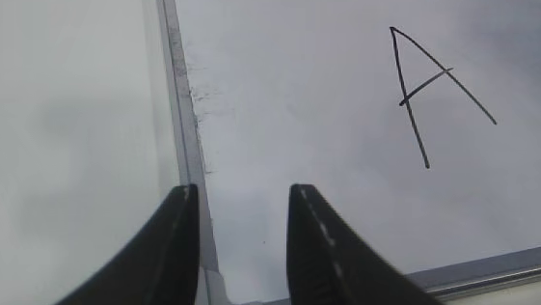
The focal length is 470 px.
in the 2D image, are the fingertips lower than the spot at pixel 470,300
no
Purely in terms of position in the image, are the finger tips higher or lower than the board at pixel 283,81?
lower
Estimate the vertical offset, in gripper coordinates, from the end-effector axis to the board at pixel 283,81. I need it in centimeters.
5.6 centimeters down
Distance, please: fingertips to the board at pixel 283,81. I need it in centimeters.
28.2 centimeters
